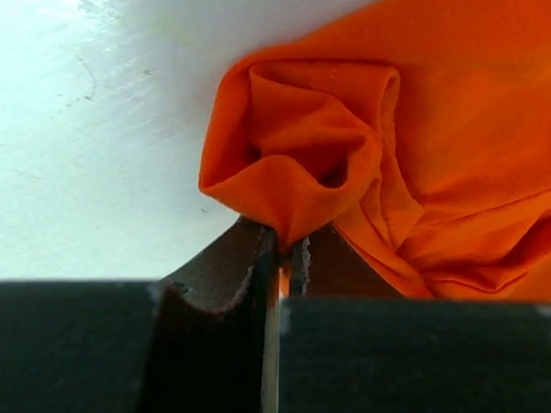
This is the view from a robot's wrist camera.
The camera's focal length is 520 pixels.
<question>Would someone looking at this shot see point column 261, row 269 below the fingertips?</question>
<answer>Yes.</answer>
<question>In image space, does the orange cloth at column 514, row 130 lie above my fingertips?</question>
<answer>Yes.</answer>
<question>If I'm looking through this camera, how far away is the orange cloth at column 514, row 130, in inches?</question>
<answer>Around 5.8 in.</answer>
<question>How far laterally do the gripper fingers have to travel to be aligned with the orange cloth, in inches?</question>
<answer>Right 2.5 in.</answer>
